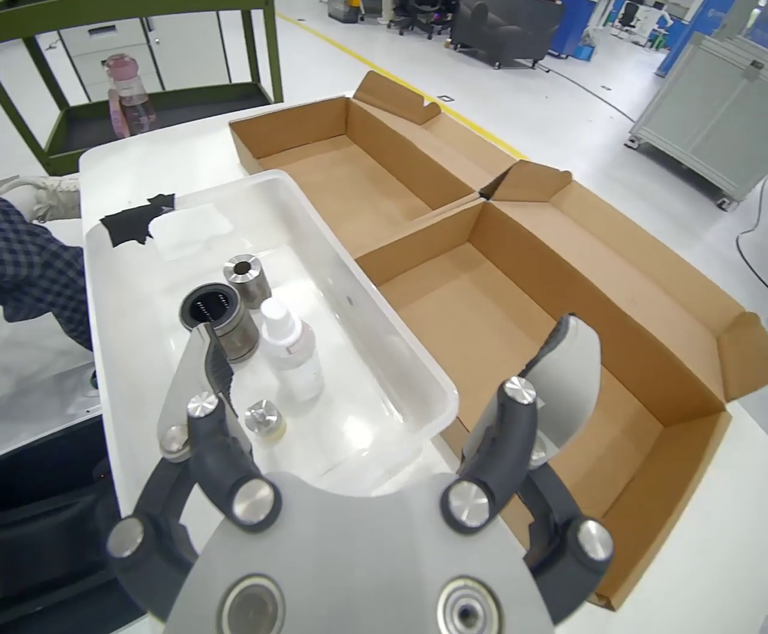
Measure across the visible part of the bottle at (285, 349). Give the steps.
True span ~ 3.3 cm
Endpoints: (266, 353), (315, 343)
Span in the image = sqrt((315 - 266)**2 + (353 - 343)**2) = 50 px
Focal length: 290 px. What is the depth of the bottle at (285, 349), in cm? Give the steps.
Distance from the camera = focal length * true span / span in the image = 290 * 3.3 / 50 = 19.1 cm
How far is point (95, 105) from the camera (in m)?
0.876
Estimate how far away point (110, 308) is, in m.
0.230
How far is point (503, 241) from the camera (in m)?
0.357
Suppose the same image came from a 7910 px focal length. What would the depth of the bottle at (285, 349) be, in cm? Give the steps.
Distance from the camera = focal length * true span / span in the image = 7910 * 3.3 / 50 = 522.1 cm
